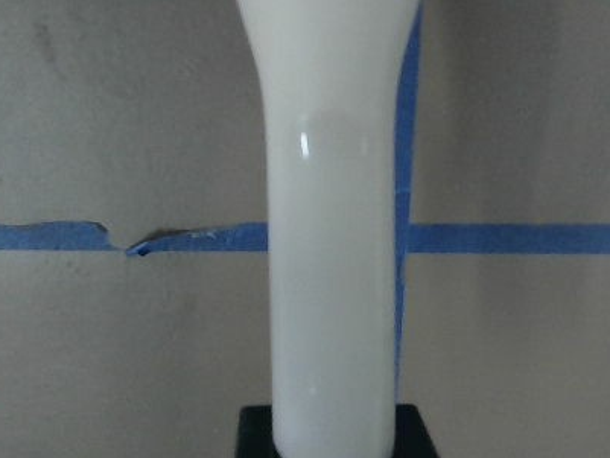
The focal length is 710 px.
1. Depth reading at point column 440, row 373?
Around 23.0 cm
2. Depth reading at point column 478, row 78?
Around 18.2 cm
3. Would you say point column 253, row 25 or point column 140, row 172 is farther from the camera?
Point column 140, row 172
4. Distance from camera to point column 589, row 259 minus distance to point column 133, row 41: what is it?
Around 2.8 cm
5. Where along the depth axis is point column 482, row 175, counting from the camera?
Around 19.6 cm
